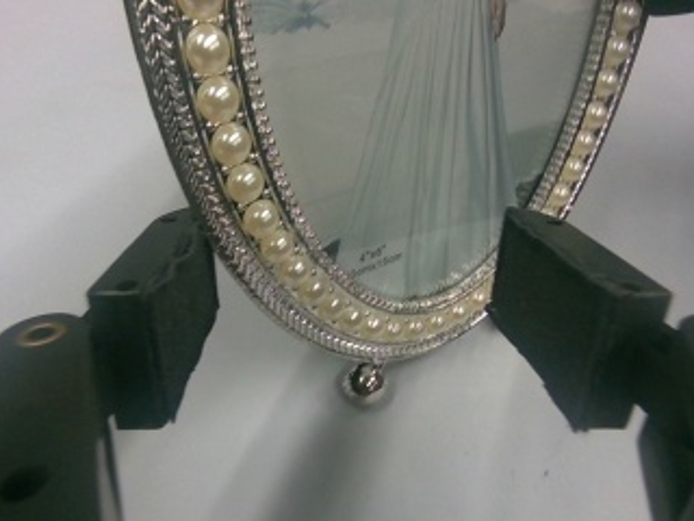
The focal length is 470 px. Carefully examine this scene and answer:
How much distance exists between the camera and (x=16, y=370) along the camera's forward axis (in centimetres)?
5.9

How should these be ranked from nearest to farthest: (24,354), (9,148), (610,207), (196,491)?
(24,354), (196,491), (9,148), (610,207)

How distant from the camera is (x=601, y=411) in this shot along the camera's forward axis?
7.6cm

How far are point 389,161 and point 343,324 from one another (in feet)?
0.118

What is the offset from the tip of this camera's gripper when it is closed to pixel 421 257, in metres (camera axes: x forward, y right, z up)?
(0.003, 0.017, -0.004)

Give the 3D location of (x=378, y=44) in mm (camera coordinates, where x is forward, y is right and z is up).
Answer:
(89, 6, 41)

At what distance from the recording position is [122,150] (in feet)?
0.629

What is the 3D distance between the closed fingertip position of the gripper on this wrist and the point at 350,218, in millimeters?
13

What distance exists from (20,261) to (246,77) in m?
0.126

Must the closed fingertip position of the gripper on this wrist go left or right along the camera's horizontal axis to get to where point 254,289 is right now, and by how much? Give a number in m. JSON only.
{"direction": "left", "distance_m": 0.017}

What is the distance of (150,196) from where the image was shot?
0.585ft

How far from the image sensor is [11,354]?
0.061 metres

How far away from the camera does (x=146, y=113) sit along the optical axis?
20.9 centimetres

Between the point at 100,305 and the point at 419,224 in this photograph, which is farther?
the point at 419,224

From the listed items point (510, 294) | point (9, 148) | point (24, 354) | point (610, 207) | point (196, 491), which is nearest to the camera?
point (24, 354)

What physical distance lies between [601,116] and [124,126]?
0.182 m

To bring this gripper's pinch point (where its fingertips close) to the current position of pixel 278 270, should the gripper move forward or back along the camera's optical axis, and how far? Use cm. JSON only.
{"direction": "back", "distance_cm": 2.0}

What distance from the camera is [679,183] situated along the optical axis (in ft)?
0.749

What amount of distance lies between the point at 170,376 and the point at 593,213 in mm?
193

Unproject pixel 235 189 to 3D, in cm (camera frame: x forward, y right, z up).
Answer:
(7.8, -1.9, 1.2)

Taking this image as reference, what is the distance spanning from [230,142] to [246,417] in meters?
0.086

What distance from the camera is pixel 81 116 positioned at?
0.203m

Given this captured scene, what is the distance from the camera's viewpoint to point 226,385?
136 mm

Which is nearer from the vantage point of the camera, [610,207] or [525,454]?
[525,454]

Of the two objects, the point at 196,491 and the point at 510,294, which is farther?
the point at 196,491

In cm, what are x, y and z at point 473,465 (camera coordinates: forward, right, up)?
(13.3, 3.5, -5.7)
